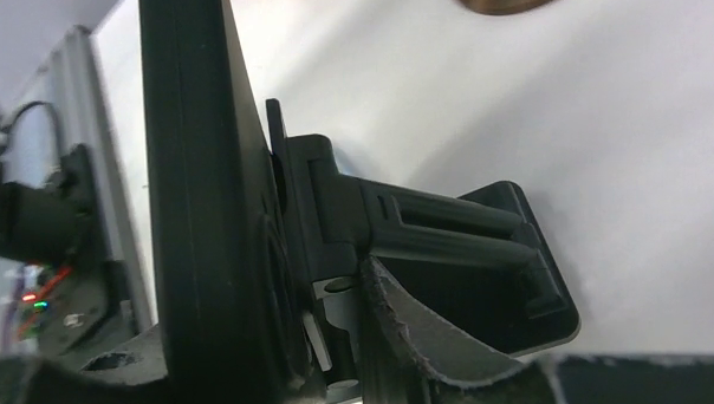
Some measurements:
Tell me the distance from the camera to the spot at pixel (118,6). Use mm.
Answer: Estimated at 546mm.
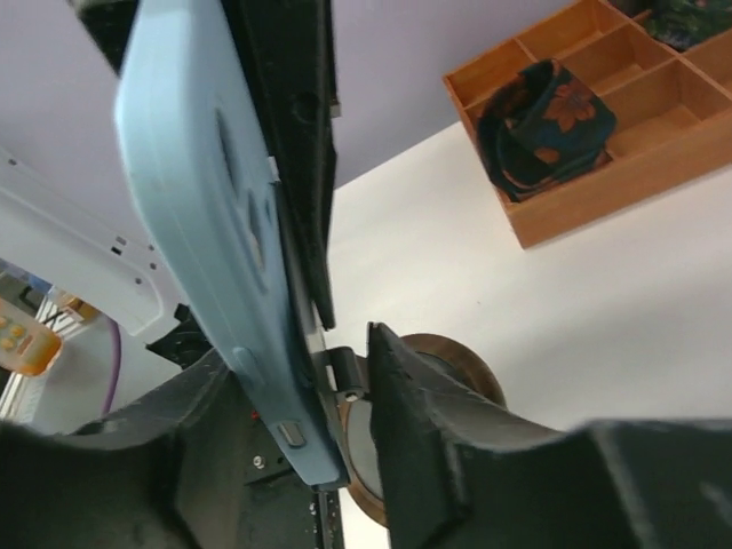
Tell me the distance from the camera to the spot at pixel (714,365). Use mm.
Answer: Estimated at 328mm.
